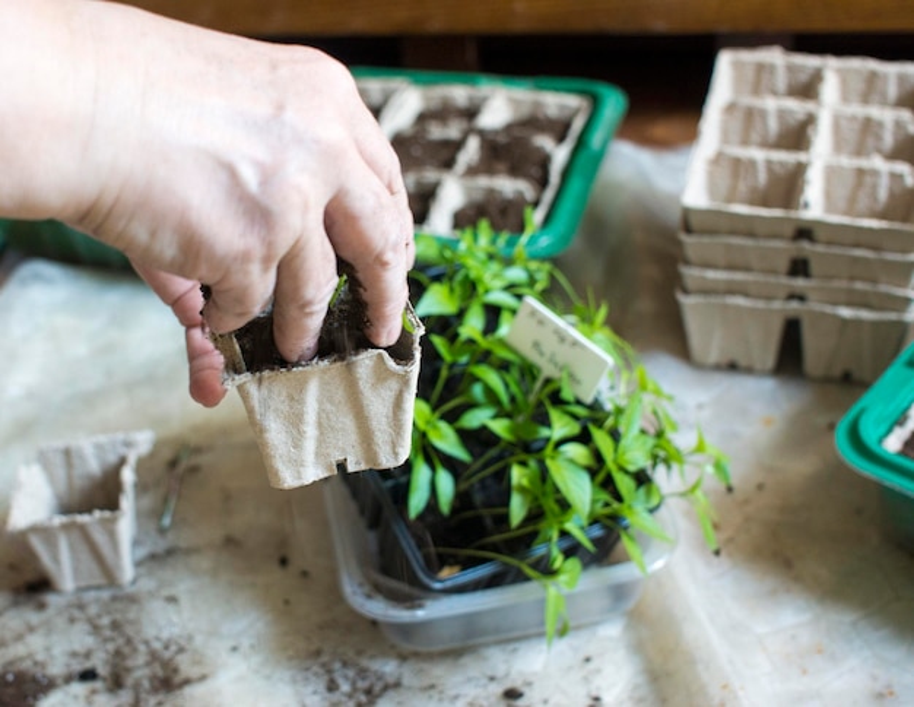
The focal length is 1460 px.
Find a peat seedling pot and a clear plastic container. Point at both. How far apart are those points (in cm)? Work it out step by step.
Peat seedling pot: at (326, 395), depth ≈ 41.7 cm
Clear plastic container: at (472, 606), depth ≈ 54.4 cm
Gap in the image plane ≈ 9.3 cm
Depth gap = 54.4 - 41.7 = 12.7 cm
Total distance = sqrt(gap in the image plane^2 + depth gap^2) = sqrt(9.3^2 + 12.7^2) = 15.7 cm
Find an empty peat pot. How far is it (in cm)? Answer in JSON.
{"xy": [81, 509], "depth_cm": 62.0}
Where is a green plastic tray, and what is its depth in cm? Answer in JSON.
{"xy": [578, 157], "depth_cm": 73.3}
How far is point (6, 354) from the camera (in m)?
0.72
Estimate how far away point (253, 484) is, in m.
0.65
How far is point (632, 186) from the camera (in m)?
0.80
